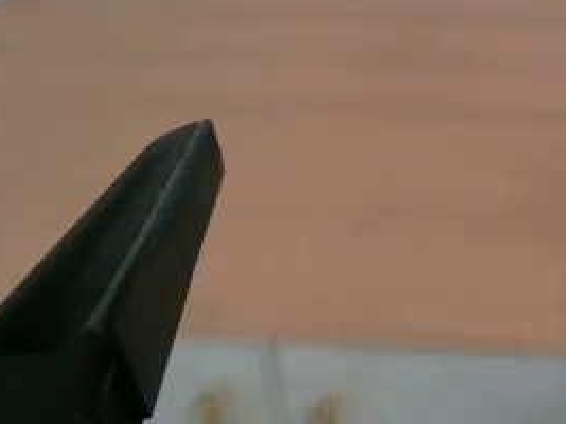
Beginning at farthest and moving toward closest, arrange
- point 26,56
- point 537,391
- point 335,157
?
1. point 26,56
2. point 335,157
3. point 537,391

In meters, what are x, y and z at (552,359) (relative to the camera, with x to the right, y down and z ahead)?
(0.162, 0.090, 0.400)

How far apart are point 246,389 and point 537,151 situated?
11.57 inches

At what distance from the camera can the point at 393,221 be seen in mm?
500

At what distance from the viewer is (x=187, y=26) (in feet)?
2.610

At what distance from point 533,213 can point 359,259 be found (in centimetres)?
13.6

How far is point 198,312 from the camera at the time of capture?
456 mm

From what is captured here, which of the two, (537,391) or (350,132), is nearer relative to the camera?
(537,391)

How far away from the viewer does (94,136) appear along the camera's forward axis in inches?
24.88

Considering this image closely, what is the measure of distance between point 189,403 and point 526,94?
395 millimetres

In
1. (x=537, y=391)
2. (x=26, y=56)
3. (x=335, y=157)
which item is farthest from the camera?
(x=26, y=56)

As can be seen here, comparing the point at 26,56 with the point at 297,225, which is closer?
the point at 297,225

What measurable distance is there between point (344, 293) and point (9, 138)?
1.141 ft

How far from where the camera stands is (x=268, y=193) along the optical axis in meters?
0.541

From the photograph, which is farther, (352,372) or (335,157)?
(335,157)

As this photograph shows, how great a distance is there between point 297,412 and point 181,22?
483mm

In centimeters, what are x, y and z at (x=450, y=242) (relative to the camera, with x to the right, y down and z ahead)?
(11.8, 2.2, 47.5)

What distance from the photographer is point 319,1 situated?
2.717 feet

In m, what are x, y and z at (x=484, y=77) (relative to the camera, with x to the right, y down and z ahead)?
(0.198, -0.133, 0.652)

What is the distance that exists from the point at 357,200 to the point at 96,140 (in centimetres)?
23.9

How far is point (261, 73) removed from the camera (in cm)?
69.6

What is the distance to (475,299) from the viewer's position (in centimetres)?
43.2

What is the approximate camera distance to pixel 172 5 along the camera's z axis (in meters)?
0.848
